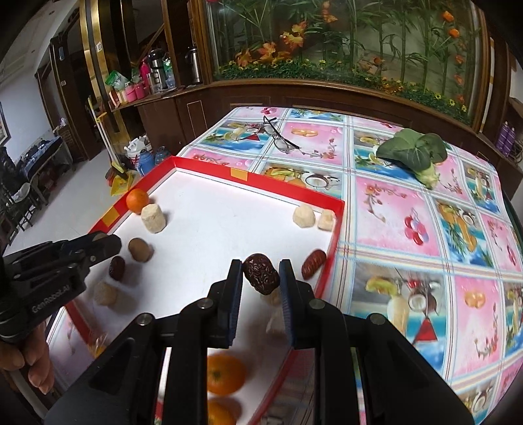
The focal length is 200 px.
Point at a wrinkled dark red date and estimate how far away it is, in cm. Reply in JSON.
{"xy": [316, 257], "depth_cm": 16.8}
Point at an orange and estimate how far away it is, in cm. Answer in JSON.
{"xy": [137, 199], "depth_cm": 21.2}
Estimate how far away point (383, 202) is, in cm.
22.7
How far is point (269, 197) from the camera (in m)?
0.235
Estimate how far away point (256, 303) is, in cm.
15.4
